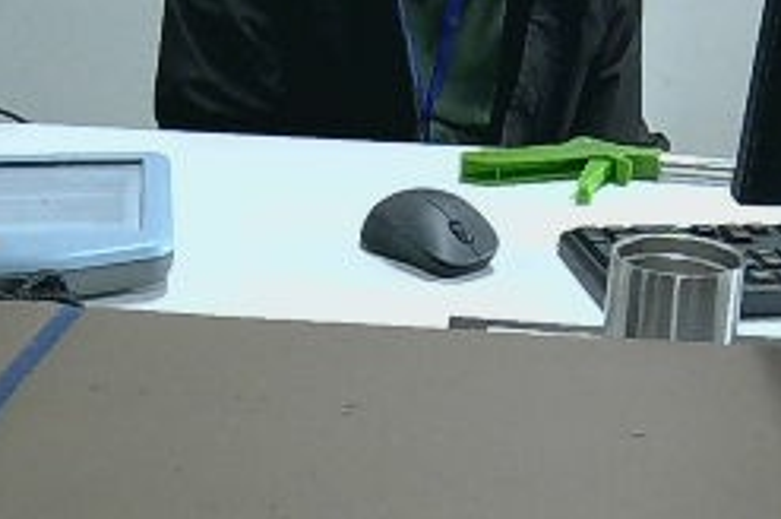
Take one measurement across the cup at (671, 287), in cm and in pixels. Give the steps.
Real span ~ 5.5 cm
Endpoints: (609, 283), (742, 292)
Span in pixels = sqrt((742 - 609)**2 + (292 - 283)**2) = 133 px
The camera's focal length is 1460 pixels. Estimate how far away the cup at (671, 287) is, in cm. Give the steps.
Depth = focal length * real span / span in pixels = 1460 * 5.5 / 133 = 60.4 cm
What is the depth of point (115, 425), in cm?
49.7
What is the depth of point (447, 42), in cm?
137.7
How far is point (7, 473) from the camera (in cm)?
46.3
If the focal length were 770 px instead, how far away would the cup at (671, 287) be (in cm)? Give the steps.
Depth = focal length * real span / span in pixels = 770 * 5.5 / 133 = 31.8 cm
